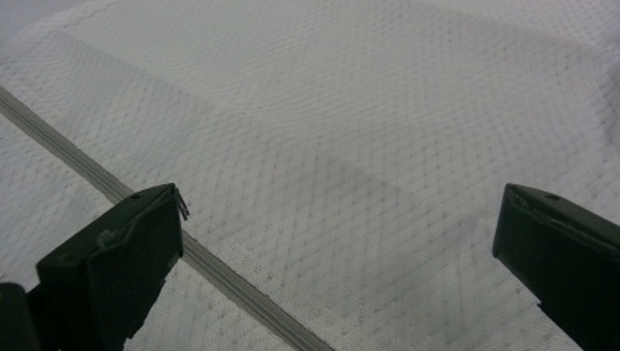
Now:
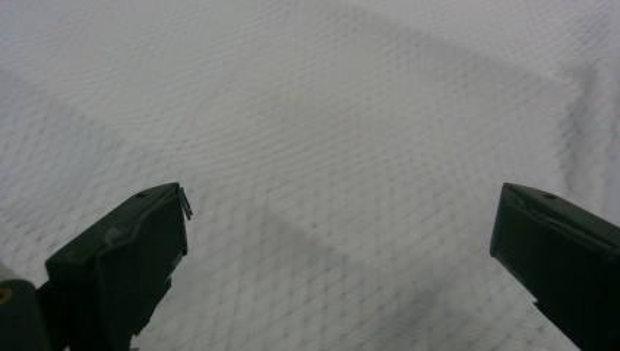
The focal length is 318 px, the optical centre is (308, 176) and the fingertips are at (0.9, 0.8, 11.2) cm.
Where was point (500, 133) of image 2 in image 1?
[540, 96]
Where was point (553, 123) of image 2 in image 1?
[594, 86]
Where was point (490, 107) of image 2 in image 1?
[530, 75]
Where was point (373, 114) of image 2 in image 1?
[418, 85]
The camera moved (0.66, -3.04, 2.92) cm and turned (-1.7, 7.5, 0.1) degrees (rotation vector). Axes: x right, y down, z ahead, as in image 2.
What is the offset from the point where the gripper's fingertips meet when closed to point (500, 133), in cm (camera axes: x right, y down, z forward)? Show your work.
Match in image 1: (540, 96)
Lens distortion: small
With the camera's turn undone = (540, 96) rotated by (1.7, -7.5, -0.1) degrees = (483, 92)
Shift in y = 92 - 133 = -41 px
Pixels from centre = 92 - 176 = -84 px
Depth = (focal length * move down - pixels from centre * move ahead) / shift = (318 * (-3.04) - (-84) * 2.92) / (-41) = (-966.72 - (-245.28)) / (-41) = -721.44 / (-41) = 17.6 cm
Right of the camera = (x - centre x) * depth / focal length = (500 - 308) * 17.6 / 318 = 10.6 cm
Down from the camera = (y - centre y) * depth / focal length = (133 - 176) * 17.6 / 318 = -2.4 cm
Offset = (right, down, depth) - fingertips = (10.6, -2.4, 17.6) - (0.9, 0.8, 11.2) = (9.7, -3.2, 6.4) cm
Would the fingertips close on that exact spot? no
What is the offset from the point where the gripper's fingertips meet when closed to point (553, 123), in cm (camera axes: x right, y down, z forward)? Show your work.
Match in image 1: (594, 86)
Lens distortion: small
With the camera's turn undone = (594, 86) rotated by (1.7, -7.5, -0.1) degrees = (528, 85)
Shift in y = 85 - 123 = -38 px
Pixels from centre = 85 - 176 = -91 px
Depth = (focal length * move down - pixels from centre * move ahead) / shift = (318 * (-3.04) - (-91) * 2.92) / (-38) = (-966.72 - (-265.72)) / (-38) = -701 / (-38) = 18.4 cm
Right of the camera = (x - centre x) * depth / focal length = (553 - 308) * 18.4 / 318 = 14.2 cm
Down from the camera = (y - centre y) * depth / focal length = (123 - 176) * 18.4 / 318 = -3.1 cm
Offset = (right, down, depth) - fingertips = (14.2, -3.1, 18.4) - (0.9, 0.8, 11.2) = (13.3, -3.9, 7.2) cm
Would the fingertips close on that exact spot? no
